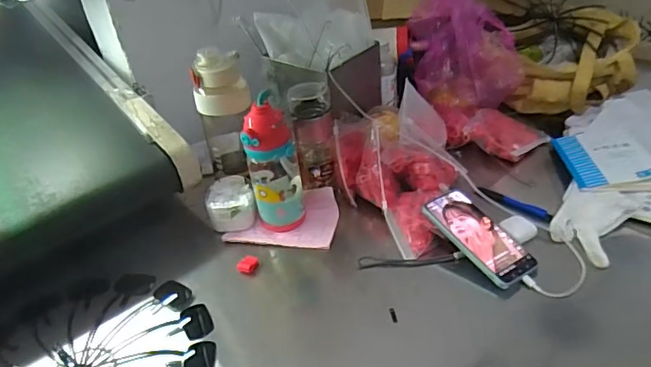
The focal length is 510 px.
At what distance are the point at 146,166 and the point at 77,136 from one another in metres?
0.135

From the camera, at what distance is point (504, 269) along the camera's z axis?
26.33 inches

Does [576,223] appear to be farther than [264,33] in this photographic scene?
No

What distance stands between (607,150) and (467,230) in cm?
31.8

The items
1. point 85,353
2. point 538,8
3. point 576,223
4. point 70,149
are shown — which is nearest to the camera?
point 85,353

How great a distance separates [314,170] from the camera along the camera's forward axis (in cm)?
82.5

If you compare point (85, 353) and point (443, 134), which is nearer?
point (85, 353)

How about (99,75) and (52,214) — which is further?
(99,75)

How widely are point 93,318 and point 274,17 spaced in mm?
549

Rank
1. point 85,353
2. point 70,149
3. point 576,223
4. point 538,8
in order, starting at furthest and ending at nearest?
point 538,8, point 70,149, point 576,223, point 85,353

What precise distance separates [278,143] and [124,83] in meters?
0.382

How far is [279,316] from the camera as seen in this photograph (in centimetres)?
81.0

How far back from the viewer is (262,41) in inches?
34.96

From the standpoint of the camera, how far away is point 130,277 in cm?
76.4

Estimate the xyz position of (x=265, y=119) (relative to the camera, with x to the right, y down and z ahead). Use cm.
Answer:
(-8.4, -9.0, 72.3)

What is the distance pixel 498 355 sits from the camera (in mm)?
1161

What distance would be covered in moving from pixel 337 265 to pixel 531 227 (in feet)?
1.021

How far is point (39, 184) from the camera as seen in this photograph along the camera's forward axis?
2.428 ft

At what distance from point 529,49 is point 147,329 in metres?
0.890

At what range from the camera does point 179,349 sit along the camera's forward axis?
657mm

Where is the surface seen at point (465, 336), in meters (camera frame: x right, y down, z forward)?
(0.267, 0.291, 0.979)

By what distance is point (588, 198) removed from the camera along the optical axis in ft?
2.455

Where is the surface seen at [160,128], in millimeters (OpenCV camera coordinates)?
(-267, -89, 830)
